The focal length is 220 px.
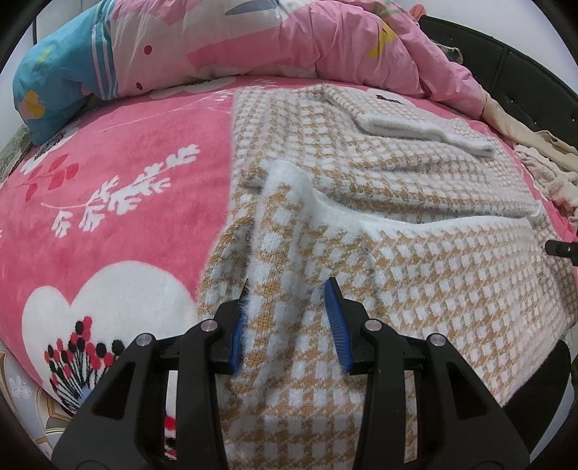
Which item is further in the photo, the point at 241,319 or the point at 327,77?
the point at 327,77

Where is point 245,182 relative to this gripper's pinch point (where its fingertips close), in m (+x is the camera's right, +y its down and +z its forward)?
(-0.027, -0.064, 0.003)

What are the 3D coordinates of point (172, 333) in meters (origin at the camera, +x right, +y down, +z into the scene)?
(-0.065, 0.056, 0.101)

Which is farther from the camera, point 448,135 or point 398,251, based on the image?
point 448,135

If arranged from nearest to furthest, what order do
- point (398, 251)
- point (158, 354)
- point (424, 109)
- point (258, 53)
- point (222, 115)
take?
point (158, 354), point (398, 251), point (222, 115), point (258, 53), point (424, 109)

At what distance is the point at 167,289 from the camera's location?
4.53 inches

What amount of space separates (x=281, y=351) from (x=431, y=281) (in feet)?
0.306

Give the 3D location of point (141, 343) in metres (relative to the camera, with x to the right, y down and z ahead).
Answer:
(-0.054, 0.041, 0.060)

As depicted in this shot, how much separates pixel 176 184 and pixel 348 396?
0.631 ft

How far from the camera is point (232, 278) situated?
0.111 metres

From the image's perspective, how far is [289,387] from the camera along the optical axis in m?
0.084

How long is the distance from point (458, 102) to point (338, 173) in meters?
0.551

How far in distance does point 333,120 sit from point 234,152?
9.2 cm

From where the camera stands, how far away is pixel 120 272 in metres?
0.116

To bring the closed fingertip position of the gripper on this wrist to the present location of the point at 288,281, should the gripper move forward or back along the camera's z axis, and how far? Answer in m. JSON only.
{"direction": "back", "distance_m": 0.035}

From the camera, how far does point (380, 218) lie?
135mm

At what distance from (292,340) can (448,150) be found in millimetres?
208

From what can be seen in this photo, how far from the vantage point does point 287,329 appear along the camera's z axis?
93 millimetres

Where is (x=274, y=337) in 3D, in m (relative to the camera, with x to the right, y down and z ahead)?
(-0.006, 0.044, 0.084)

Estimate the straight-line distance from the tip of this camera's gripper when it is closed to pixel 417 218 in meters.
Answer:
0.100

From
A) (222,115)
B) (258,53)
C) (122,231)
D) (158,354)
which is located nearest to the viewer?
(158,354)

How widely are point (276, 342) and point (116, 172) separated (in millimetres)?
230

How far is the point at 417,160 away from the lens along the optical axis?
0.158 metres

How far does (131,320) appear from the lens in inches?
3.91

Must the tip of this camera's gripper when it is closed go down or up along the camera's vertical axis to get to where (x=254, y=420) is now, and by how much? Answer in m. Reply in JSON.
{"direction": "down", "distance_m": 0.049}

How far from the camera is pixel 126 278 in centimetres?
11.4

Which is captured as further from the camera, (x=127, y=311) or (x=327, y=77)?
(x=327, y=77)
